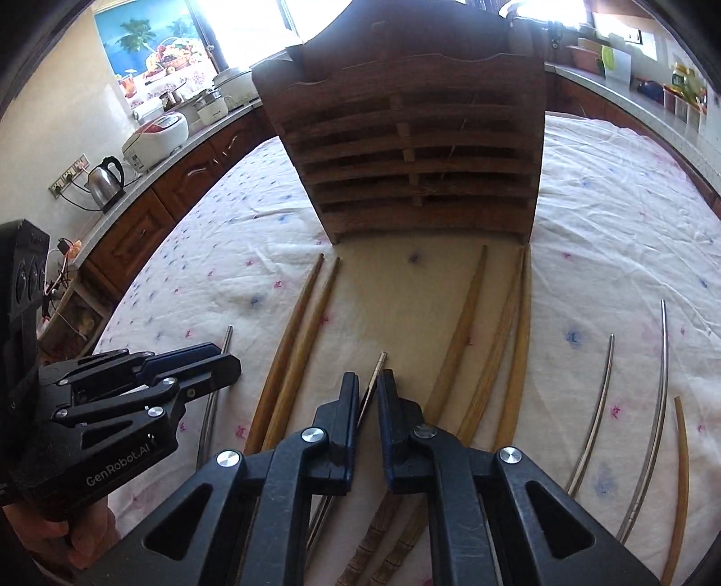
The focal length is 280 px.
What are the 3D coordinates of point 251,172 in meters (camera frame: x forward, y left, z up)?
(0.364, 0.178, 0.210)

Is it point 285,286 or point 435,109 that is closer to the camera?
point 435,109

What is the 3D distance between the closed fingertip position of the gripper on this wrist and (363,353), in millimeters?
17

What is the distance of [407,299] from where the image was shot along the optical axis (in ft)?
0.493

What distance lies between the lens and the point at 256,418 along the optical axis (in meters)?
0.125

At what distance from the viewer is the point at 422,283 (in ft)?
0.506

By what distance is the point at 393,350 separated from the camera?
0.442ft

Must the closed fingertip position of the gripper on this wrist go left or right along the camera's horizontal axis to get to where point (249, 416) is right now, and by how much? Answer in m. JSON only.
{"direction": "left", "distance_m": 0.063}

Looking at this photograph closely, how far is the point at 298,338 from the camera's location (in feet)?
0.501

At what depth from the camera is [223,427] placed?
0.426ft

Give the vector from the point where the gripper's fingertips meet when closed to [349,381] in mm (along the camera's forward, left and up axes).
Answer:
(-15, 8, 6)

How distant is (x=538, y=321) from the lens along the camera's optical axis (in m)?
0.122

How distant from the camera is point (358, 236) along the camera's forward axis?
19.2 cm

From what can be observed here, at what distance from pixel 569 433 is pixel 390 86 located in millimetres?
176

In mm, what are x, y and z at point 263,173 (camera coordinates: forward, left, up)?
(342, 146, 193)

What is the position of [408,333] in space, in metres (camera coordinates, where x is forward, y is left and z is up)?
(0.138, -0.021, -0.012)

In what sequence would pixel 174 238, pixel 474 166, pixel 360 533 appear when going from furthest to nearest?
pixel 174 238 → pixel 474 166 → pixel 360 533

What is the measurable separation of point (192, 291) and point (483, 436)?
0.244 meters

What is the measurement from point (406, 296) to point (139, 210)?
1057 millimetres

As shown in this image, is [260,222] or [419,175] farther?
[260,222]

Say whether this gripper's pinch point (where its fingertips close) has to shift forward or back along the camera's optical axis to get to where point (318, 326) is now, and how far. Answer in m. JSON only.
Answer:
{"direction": "forward", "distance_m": 0.026}

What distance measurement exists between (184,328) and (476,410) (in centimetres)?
21.0

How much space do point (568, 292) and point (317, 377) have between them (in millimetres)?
144

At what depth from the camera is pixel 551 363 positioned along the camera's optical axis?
10.8 centimetres

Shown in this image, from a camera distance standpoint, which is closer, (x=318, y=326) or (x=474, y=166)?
(x=474, y=166)

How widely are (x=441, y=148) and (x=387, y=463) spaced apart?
141 mm

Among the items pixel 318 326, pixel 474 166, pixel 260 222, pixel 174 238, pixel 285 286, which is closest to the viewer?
pixel 474 166
